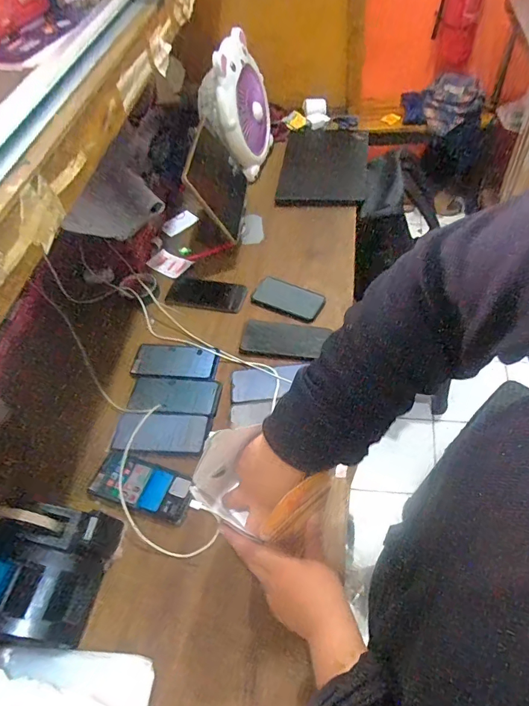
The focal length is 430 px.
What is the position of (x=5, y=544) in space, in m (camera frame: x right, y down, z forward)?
(-0.340, 0.256, 0.568)

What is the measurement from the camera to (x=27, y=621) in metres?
0.511

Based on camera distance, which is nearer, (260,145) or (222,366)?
(222,366)

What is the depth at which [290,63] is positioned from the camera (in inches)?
60.05

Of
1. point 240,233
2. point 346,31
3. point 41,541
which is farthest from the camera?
point 346,31

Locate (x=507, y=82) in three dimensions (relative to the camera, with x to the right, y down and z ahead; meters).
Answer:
(0.948, -1.027, 1.724)

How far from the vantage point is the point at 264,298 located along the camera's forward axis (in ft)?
2.917

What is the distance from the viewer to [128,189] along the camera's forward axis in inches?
39.69

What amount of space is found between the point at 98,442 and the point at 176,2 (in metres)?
0.798

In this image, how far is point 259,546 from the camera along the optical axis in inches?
16.56

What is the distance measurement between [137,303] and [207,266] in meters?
0.169

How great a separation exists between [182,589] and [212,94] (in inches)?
38.97

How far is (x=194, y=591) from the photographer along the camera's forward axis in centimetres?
56.3

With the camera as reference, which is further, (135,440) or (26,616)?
(135,440)

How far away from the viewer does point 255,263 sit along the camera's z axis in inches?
38.51

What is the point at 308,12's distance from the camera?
134.1cm

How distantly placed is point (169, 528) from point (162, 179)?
0.800 meters

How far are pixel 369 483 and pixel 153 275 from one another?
90.1 cm

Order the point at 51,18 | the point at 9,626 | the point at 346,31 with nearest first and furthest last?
the point at 9,626
the point at 51,18
the point at 346,31

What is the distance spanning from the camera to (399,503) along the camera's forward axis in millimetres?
1297

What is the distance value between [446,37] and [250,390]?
1.904 m

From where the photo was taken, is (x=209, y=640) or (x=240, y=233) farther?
(x=240, y=233)

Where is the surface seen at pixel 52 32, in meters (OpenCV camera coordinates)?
(-0.320, -0.483, 0.763)
